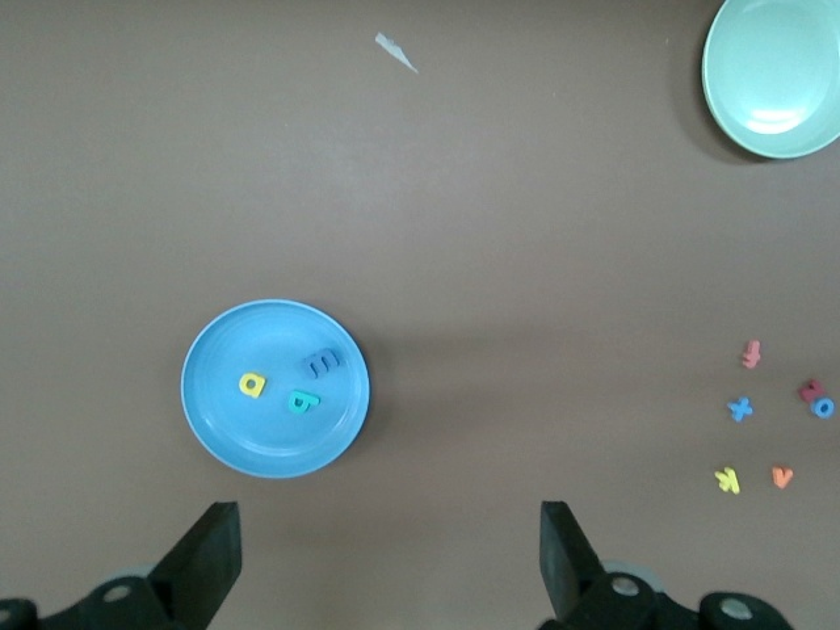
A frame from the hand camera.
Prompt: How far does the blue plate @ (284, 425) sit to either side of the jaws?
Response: left 0.15 metres

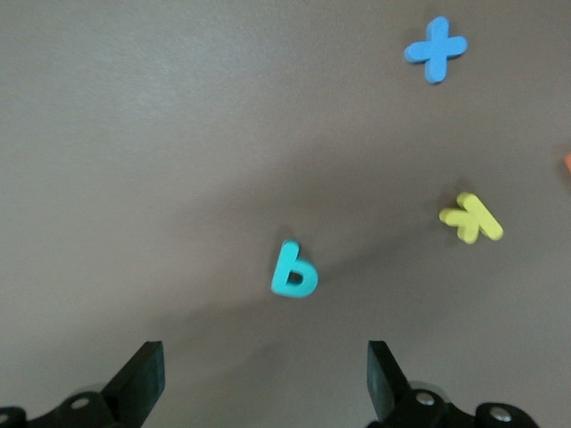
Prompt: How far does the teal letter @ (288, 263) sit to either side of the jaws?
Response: right 0.01 metres

